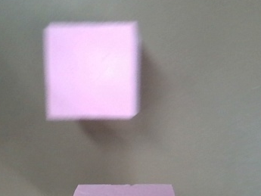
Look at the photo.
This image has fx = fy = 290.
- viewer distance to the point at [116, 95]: 0.197 m
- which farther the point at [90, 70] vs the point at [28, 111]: the point at [28, 111]
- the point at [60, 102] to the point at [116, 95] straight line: 0.038 m
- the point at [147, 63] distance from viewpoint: 0.256 m
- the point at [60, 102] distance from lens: 0.201 m
